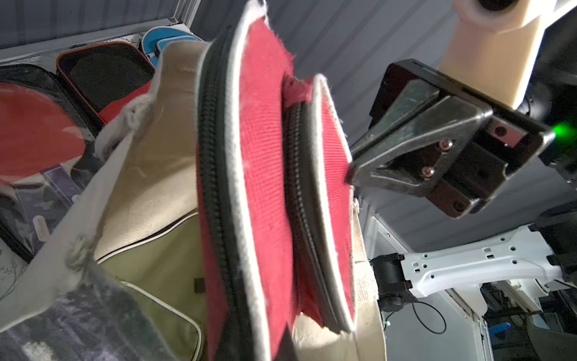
At what distance from the camera does the red-and-black case near x=106, y=75 appear? Round it.
Answer:
That's 44 cm.
What distance separates the spot at x=436, y=161 from the camera? Round it.
Answer:
Close to 19 cm.
Is the spot at x=37, y=16 more distant from the camera than 20 cm? (Y/N)
Answer:
Y.
Tell me the distance between the camera and the spot at x=517, y=232. Round it.
Answer:
It's roughly 47 cm from the lens.
What depth does the camera see the spot at x=140, y=76 at? Round it.
Answer:
Depth: 48 cm.
10 cm: is the spot at x=378, y=169 farther than that from the camera? (Y/N)
Answer:
Y.
Distance between the spot at x=448, y=251 and the red-and-black case near x=106, y=75 please
Round it.
Answer:
About 67 cm.
What is the distance between the spot at x=7, y=27 and the spot at x=378, y=169, measured point to point? Round it.
Answer:
About 58 cm apart.
